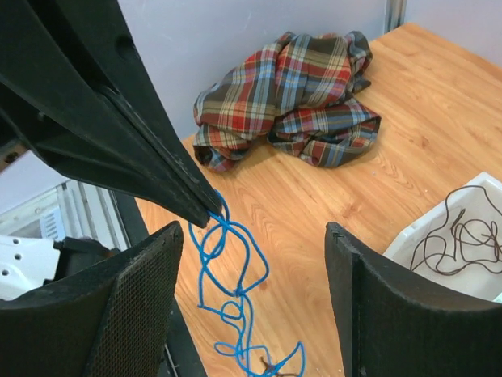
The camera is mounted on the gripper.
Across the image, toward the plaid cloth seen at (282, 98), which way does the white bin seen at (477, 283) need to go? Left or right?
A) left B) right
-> A
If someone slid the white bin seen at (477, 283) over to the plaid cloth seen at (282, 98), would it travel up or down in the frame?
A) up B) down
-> A
